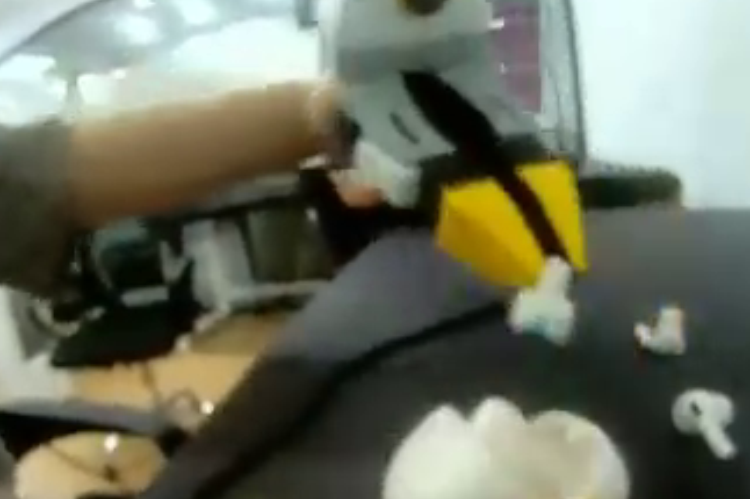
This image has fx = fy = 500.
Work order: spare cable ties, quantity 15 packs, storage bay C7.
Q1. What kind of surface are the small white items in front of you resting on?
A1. A dark grey, flat surface

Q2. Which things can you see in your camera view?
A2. I can see a person's arm, a grey and white device with a yellow part, small white items including what look like earbuds, a larger white lumpy object and a dark cable-like line.

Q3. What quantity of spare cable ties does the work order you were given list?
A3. 15 packs

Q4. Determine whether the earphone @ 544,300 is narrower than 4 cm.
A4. Yes

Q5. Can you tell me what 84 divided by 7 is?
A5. 12

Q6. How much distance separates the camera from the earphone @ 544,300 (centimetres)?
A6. Looks like 15.5 cm.

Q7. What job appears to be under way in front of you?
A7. Small white items, some resembling earbuds, seem to be being picked up or moved with a hand-held device.

